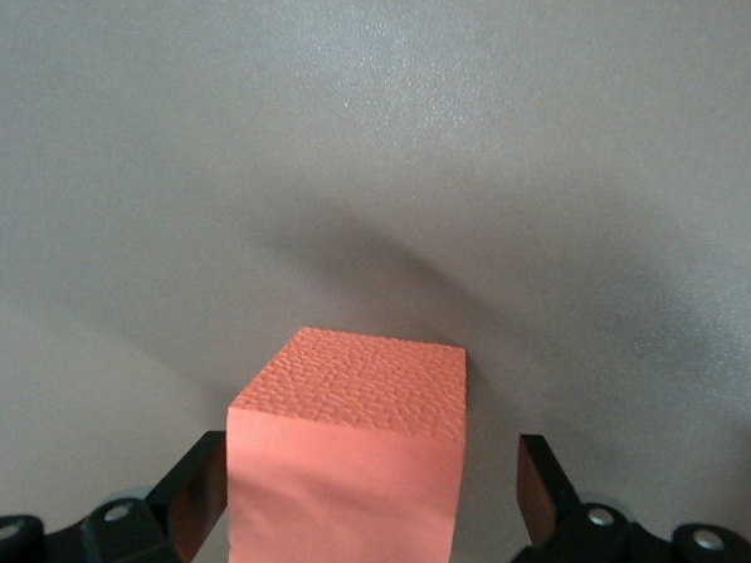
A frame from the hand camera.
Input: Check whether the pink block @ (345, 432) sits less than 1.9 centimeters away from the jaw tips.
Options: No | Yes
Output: No
